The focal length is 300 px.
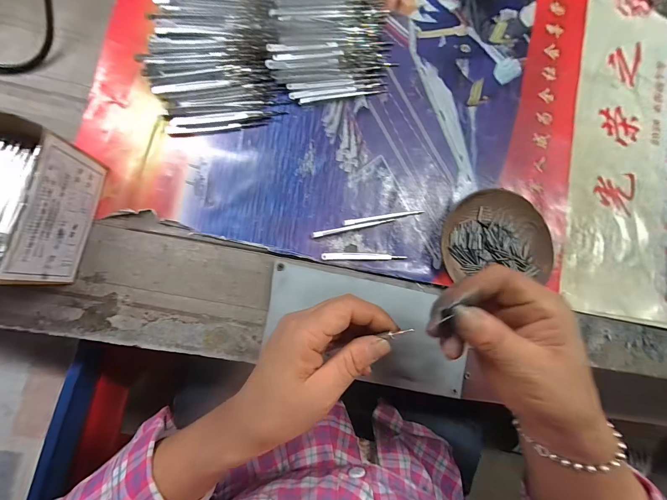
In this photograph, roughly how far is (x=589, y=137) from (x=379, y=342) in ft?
1.136

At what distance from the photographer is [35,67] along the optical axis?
28.0cm

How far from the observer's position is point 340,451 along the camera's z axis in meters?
0.309

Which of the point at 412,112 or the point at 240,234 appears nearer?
the point at 240,234

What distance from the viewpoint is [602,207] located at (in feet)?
1.090

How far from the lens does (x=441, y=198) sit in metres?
0.315

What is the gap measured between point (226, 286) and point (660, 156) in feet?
1.677

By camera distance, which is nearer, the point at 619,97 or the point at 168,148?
the point at 168,148

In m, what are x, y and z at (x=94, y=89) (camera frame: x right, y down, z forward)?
(-0.229, -0.154, 0.284)

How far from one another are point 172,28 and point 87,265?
9.11 inches

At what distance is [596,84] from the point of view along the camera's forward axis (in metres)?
0.341

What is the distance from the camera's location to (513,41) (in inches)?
13.33

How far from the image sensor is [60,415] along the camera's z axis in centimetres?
34.3

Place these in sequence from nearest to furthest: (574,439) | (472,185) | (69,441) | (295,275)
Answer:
1. (574,439)
2. (295,275)
3. (472,185)
4. (69,441)

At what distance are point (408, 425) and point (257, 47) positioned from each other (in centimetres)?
46.3

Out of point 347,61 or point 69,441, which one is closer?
point 347,61

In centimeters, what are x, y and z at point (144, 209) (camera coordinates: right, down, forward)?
(-17.7, -3.8, 27.7)

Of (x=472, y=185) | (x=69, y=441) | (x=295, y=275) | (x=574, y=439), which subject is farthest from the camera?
(x=69, y=441)

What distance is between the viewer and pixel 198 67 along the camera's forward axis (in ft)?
0.922

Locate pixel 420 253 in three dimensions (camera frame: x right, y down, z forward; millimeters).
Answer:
(90, 3, 306)

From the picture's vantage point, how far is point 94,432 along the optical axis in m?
0.417

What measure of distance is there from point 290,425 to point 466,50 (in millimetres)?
404

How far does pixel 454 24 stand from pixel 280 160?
0.251m
